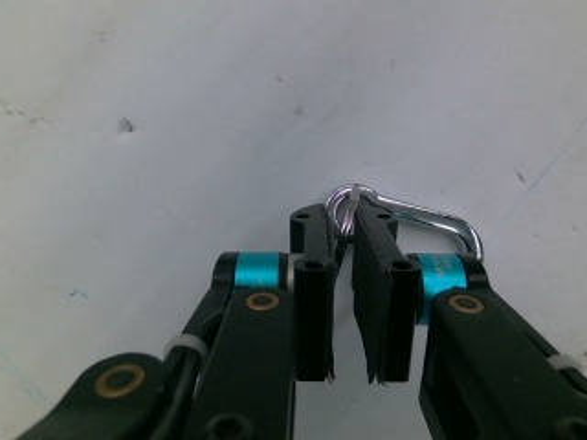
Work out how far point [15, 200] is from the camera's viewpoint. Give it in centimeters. 14.2 cm
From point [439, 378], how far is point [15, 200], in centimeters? 14.8 cm
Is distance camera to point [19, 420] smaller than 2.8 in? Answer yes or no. No
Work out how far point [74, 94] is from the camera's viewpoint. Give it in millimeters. 139 mm
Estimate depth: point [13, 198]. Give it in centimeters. 14.2 cm
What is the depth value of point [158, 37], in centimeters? 13.5 cm
